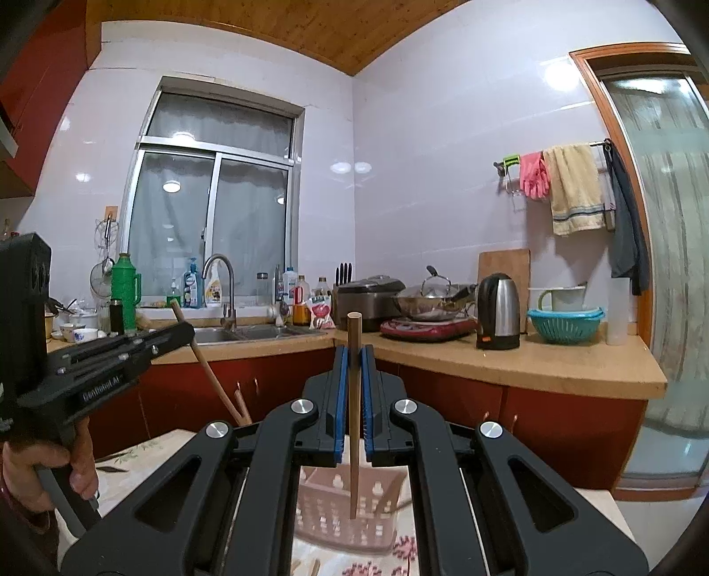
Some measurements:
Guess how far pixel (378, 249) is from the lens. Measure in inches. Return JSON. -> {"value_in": 69.1}
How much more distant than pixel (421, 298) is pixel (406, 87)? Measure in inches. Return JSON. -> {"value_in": 19.2}
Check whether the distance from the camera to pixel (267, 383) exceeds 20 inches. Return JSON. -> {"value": true}
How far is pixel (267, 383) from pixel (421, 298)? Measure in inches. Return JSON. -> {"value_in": 26.1}
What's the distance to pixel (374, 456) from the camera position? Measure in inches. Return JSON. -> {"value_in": 2.6}
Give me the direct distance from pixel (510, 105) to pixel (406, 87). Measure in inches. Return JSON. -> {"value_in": 32.4}
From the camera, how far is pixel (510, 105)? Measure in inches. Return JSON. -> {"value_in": 38.4}
